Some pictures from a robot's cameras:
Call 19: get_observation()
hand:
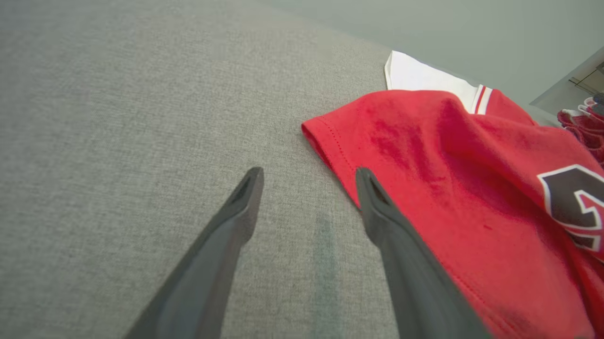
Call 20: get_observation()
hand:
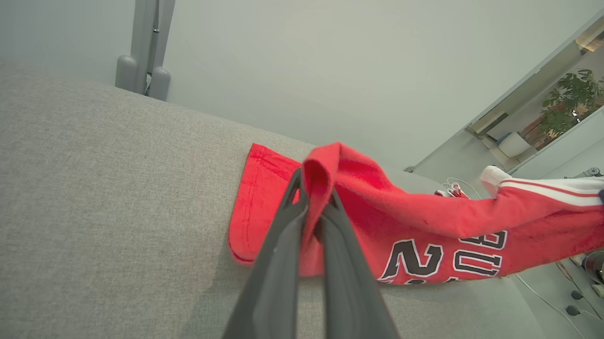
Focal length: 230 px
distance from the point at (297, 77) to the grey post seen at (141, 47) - 13.9 inches
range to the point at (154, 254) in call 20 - 6.9 inches
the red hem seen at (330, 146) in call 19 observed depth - 5.8 inches
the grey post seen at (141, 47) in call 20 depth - 18.8 inches
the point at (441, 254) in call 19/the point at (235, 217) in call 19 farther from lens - the point at (441, 254) in call 19
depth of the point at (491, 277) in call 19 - 5.2 inches
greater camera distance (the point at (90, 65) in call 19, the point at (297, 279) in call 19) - the point at (90, 65) in call 19
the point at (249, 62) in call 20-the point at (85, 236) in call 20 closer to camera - the point at (85, 236) in call 20
